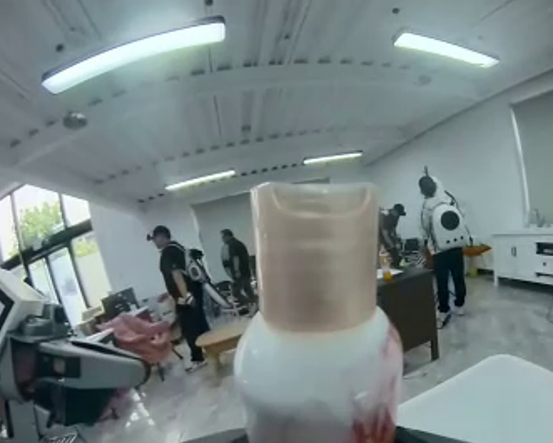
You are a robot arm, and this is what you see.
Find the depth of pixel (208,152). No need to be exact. 438 centimeters
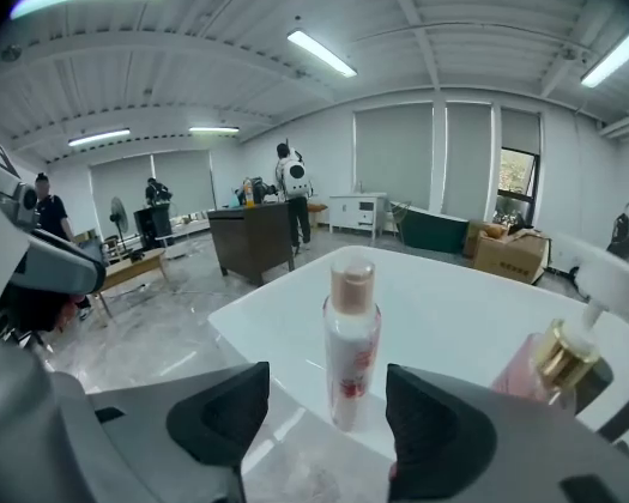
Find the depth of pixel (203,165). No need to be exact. 491 centimeters
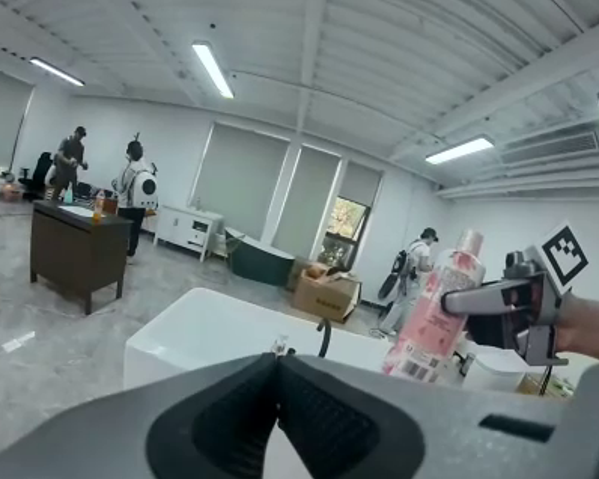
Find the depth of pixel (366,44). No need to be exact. 175 centimeters
